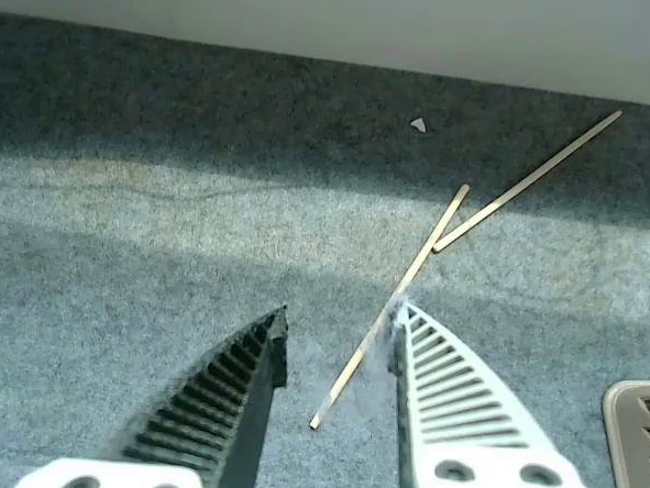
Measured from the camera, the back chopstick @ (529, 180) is 350mm away.
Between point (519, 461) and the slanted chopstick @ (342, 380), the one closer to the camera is point (519, 461).
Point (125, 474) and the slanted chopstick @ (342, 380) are 227mm apart.
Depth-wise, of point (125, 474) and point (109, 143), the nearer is point (125, 474).
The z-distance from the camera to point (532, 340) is 316mm.
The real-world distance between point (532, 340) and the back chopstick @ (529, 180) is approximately 110mm.
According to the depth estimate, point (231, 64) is 360mm from the camera.
